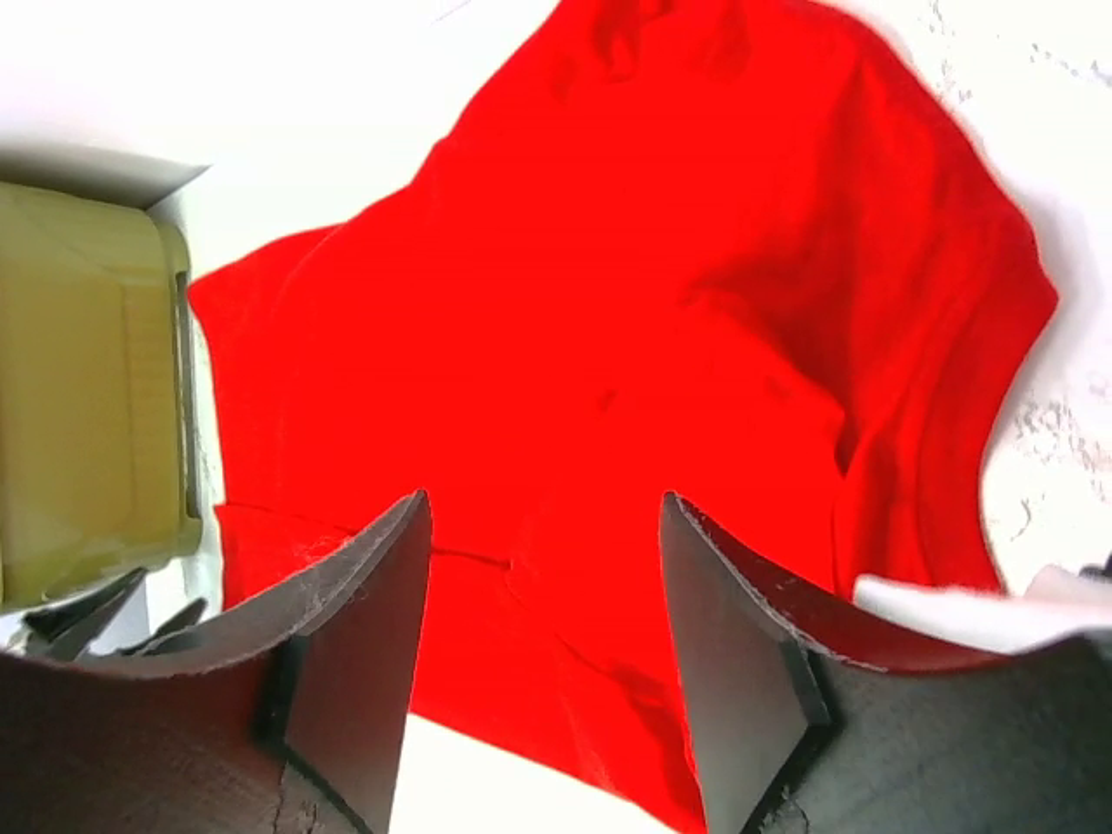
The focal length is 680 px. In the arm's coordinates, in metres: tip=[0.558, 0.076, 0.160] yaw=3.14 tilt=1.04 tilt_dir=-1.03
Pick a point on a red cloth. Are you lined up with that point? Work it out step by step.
Red cloth: pixel (701, 259)
Going straight down, the gripper lands at: (791, 464)
Offset right in the picture: about -0.034 m
Offset up in the picture: about 0.079 m
Picture right, in the arm's axes = (cos(yaw), sin(yaw)) = (cos(3.14), sin(3.14)) = (-1.000, 0.002)
Picture up, in the arm's axes = (-sin(yaw), cos(yaw)) = (-0.002, -1.000)
Move = offset right * picture right + offset up * picture up = -0.034 * (-1.000, 0.002) + 0.079 * (-0.002, -1.000) = (0.034, -0.079) m
New position = tip + move = (0.558, 0.076) + (0.034, -0.079) = (0.592, -0.003) m
Length of the move = sqrt(0.034^2 + (-0.079)^2) = 0.086 m
Lined up (within 0.02 m)? 0.086 >= 0.02, so no
